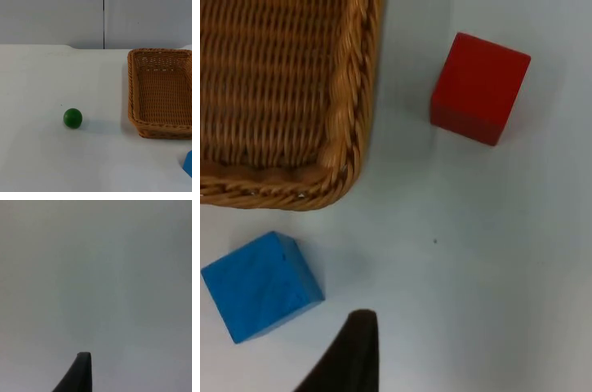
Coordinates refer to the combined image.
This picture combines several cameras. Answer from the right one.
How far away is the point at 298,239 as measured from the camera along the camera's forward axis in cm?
34.5

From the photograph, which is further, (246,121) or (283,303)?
(246,121)

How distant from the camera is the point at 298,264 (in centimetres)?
31.6

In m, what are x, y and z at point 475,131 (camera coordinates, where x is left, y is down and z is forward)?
(-0.053, -0.043, 0.332)

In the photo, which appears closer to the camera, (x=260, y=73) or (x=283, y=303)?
(x=283, y=303)

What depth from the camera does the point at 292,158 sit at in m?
0.343

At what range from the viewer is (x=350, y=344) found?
0.094 meters

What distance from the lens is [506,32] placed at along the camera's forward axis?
0.365 meters

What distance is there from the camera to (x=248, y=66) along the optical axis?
0.354 meters

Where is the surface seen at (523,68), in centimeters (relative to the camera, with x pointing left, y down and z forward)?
(-7.8, -7.8, 30.9)

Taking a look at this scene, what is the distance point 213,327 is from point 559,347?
0.230 m

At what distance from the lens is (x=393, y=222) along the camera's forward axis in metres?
0.344

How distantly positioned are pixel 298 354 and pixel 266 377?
0.082 ft

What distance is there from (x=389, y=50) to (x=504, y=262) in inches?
6.82

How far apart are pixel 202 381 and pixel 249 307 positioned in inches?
3.24

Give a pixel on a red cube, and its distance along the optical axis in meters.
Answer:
[479, 88], 0.308 meters

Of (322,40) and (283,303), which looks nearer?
(283,303)

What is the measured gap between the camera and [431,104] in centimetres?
31.6
